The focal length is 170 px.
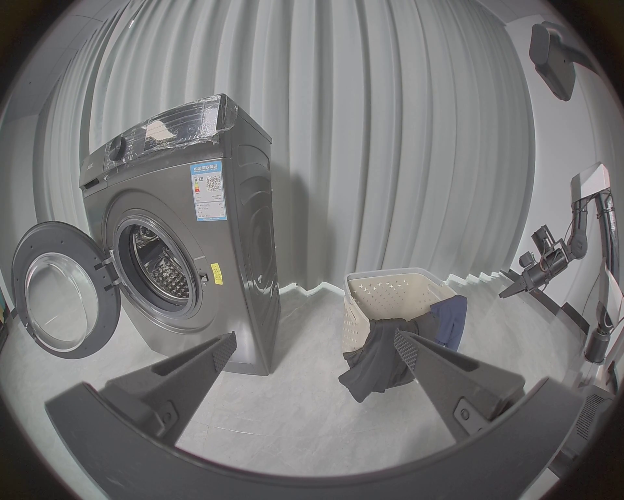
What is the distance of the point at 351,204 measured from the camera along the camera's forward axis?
2.745 ft

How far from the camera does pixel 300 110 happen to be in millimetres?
661

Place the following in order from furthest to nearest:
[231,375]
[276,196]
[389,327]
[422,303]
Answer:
1. [276,196]
2. [422,303]
3. [231,375]
4. [389,327]

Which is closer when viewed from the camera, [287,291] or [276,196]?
[276,196]

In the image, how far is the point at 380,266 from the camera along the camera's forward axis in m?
0.980

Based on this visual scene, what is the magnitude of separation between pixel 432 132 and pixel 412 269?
80.9cm

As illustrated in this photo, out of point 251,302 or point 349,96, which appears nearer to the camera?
point 251,302

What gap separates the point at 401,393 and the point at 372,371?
0.286 meters

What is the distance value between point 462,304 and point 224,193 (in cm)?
68.9

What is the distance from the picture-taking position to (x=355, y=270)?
1.070m

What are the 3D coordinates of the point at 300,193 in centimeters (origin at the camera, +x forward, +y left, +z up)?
(82.4, 5.6, 28.2)

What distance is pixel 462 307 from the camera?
392 mm

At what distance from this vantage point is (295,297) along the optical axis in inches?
39.86

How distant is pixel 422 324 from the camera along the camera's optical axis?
1.264ft

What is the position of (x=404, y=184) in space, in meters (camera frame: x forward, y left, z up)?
(0.845, -0.520, 0.367)

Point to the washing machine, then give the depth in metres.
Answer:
(247, 248), 0.385 metres

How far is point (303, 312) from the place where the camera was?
897 millimetres

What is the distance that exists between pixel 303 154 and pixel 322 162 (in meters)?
0.103
